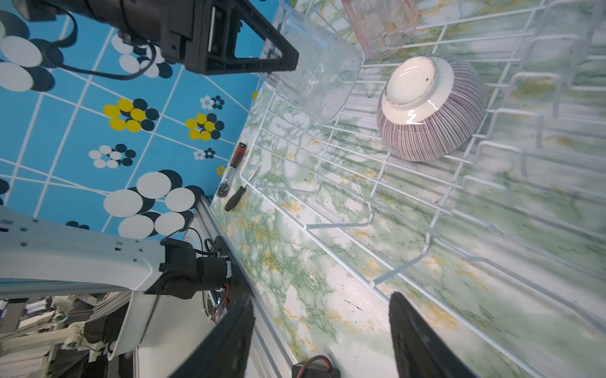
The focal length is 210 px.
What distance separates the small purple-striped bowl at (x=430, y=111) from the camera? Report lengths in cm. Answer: 19.8 centimeters
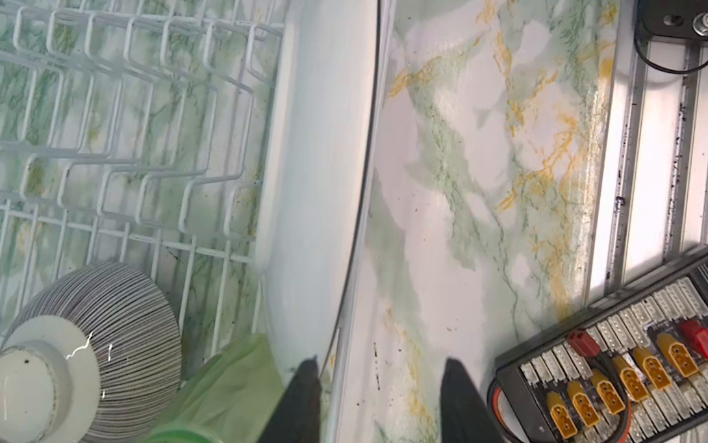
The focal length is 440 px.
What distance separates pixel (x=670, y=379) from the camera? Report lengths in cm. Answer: 24.0 centimeters
